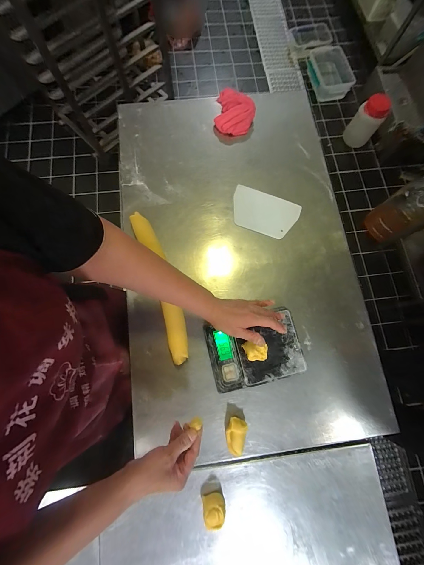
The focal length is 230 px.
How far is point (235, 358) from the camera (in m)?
0.52
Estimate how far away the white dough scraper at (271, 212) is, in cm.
63.6
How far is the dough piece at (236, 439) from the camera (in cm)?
49.7
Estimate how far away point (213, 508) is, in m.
0.44
